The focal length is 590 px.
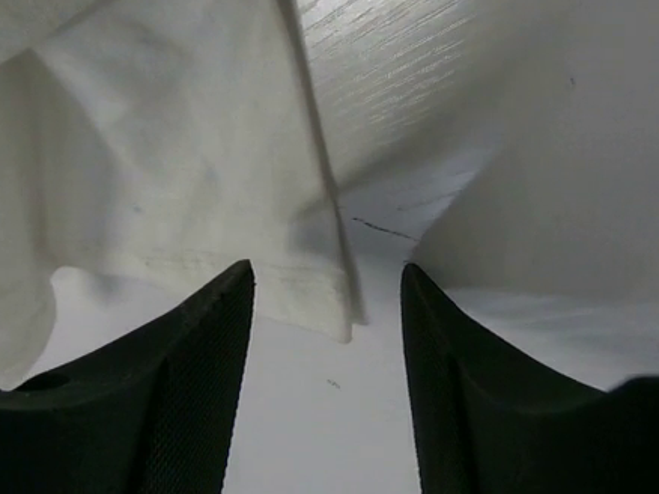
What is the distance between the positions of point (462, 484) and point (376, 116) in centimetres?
8.1

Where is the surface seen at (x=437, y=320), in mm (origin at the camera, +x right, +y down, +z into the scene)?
(19, 13, 107)

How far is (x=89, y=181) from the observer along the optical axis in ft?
0.601

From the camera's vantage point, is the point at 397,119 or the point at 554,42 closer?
the point at 554,42

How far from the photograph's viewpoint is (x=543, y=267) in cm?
13.0

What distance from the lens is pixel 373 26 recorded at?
0.114m

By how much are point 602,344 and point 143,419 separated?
106mm

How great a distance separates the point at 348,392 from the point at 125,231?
0.090 m

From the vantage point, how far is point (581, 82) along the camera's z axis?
4.01 inches

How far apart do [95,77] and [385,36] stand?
81 millimetres

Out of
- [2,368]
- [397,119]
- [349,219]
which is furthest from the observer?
[2,368]

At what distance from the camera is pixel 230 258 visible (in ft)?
0.591

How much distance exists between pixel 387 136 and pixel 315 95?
19mm

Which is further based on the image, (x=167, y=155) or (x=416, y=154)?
(x=167, y=155)

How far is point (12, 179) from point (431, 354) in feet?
0.450

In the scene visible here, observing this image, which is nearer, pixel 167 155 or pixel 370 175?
pixel 370 175

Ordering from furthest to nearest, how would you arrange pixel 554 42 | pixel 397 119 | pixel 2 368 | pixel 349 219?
pixel 2 368
pixel 349 219
pixel 397 119
pixel 554 42

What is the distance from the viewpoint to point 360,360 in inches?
7.18

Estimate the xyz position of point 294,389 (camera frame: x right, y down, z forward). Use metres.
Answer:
(-0.012, 0.049, 0.210)

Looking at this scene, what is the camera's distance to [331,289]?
6.60 inches

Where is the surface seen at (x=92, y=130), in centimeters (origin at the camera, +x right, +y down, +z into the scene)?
(-6.7, -3.3, 16.8)

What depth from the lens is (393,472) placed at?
21.3 cm

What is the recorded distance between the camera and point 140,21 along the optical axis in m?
0.137
